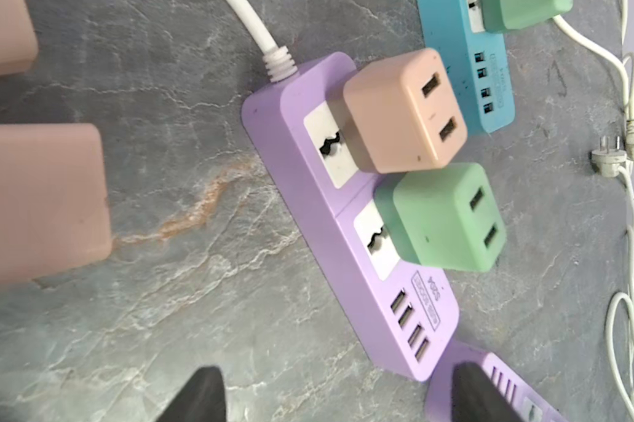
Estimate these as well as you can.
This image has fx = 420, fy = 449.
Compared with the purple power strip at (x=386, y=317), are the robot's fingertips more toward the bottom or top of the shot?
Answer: Bottom
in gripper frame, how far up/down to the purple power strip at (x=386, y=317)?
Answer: 0.065 m down
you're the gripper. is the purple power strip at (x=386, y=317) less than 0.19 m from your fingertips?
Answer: Yep
